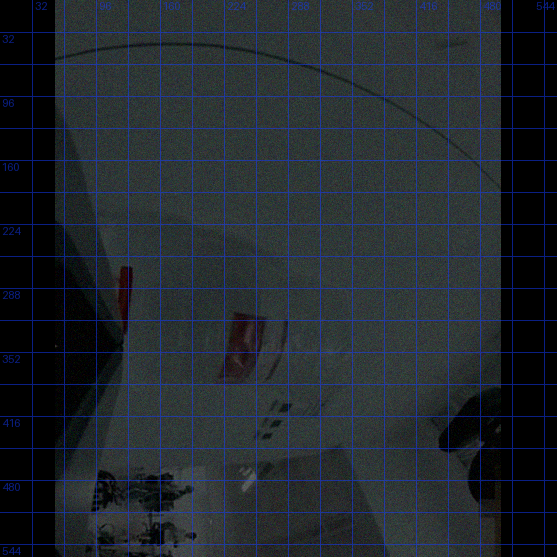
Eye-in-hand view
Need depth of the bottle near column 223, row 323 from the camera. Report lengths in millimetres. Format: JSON {"estimate_mm": 362}
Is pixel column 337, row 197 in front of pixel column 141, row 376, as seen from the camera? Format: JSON {"estimate": false}
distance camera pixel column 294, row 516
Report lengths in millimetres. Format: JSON {"estimate_mm": 2862}
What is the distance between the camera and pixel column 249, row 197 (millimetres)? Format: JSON {"estimate_mm": 499}
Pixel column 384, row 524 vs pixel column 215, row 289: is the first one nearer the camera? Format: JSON {"estimate": false}
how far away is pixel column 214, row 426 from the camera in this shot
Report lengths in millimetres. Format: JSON {"estimate_mm": 861}
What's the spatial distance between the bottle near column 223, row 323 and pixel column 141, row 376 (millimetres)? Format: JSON {"estimate_mm": 206}
